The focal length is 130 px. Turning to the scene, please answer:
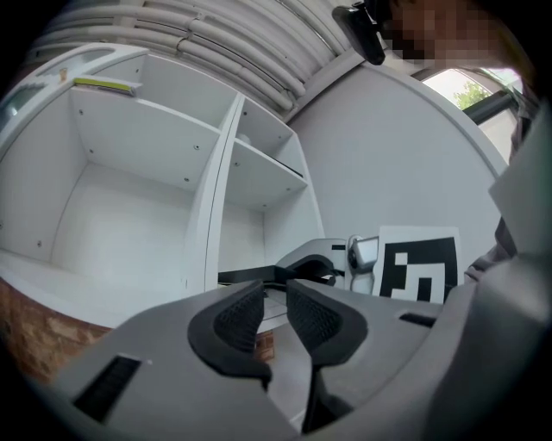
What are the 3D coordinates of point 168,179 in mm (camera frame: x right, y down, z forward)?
(-312, -116, 310)

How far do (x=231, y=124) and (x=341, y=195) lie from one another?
2.011ft

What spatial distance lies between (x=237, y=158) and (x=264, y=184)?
0.12 m

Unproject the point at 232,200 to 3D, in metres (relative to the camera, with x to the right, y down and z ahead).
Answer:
(-0.149, -0.066, 0.438)

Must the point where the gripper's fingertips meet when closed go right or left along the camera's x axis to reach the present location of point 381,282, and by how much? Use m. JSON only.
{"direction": "right", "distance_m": 0.073}

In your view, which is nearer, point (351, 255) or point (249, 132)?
point (351, 255)

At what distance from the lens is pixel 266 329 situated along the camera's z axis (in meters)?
0.15

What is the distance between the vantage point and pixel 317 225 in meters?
0.35

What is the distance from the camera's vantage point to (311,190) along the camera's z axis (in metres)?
0.40

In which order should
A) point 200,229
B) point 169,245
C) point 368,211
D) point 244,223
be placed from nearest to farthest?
point 200,229 < point 169,245 < point 244,223 < point 368,211

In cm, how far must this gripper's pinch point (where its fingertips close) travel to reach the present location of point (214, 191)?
14.7

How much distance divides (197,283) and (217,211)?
9.4 cm

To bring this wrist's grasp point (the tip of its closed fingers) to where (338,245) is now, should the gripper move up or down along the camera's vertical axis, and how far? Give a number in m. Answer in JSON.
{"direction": "up", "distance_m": 0.025}

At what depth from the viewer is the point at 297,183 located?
389mm

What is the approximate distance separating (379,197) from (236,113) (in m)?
0.64

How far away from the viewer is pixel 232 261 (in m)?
0.39

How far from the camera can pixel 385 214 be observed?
466mm

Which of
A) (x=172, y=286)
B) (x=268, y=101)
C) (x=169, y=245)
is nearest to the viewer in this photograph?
(x=172, y=286)

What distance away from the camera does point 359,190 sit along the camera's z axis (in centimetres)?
57.9

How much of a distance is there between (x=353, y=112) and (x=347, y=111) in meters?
0.06

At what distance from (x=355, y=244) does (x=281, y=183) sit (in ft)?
1.03

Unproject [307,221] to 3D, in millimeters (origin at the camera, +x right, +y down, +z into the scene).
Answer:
(94, 8, 372)

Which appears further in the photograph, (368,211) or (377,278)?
(368,211)

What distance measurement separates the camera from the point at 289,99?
0.86 metres

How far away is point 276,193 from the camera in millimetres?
426

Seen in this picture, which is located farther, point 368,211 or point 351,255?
point 368,211

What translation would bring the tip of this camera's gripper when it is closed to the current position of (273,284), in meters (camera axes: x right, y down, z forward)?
(-0.010, 0.026, 0.037)
